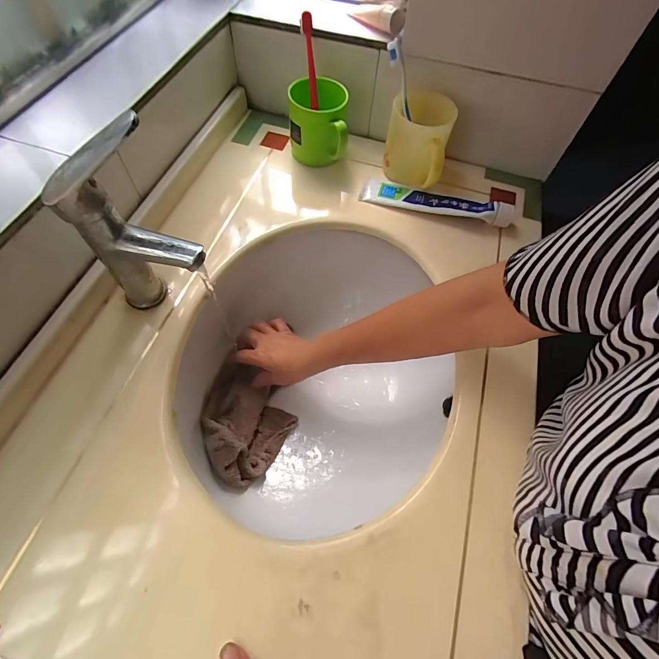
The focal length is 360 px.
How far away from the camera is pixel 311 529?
43.1 centimetres

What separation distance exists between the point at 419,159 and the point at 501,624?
20.78 inches

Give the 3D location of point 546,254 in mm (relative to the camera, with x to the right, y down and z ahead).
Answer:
(153, -53, 257)

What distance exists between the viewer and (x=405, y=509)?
35.1cm

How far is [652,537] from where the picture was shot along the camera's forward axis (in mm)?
165

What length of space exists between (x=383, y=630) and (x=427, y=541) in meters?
0.08

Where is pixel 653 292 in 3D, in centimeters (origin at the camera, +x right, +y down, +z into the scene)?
(17.2, -1.9, 19.2)

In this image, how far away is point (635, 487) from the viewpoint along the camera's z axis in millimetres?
175

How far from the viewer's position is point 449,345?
38.5 centimetres

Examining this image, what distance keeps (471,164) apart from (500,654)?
0.62 metres

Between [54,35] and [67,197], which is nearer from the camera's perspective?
[67,197]

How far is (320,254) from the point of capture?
56.7cm

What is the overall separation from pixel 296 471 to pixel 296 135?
1.576ft

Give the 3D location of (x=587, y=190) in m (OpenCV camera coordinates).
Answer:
(0.414, -0.223, 0.582)

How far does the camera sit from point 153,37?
521 millimetres

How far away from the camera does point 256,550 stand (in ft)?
1.06

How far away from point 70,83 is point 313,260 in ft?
1.24

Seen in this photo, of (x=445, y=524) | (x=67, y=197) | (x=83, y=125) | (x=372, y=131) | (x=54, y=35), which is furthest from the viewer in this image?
(x=372, y=131)

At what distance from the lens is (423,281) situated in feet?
1.88

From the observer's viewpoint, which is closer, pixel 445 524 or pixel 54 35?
pixel 445 524

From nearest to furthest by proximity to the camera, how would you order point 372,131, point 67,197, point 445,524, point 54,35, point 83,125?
1. point 67,197
2. point 445,524
3. point 54,35
4. point 83,125
5. point 372,131

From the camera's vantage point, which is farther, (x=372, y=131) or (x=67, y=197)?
(x=372, y=131)

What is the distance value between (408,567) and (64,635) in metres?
0.29
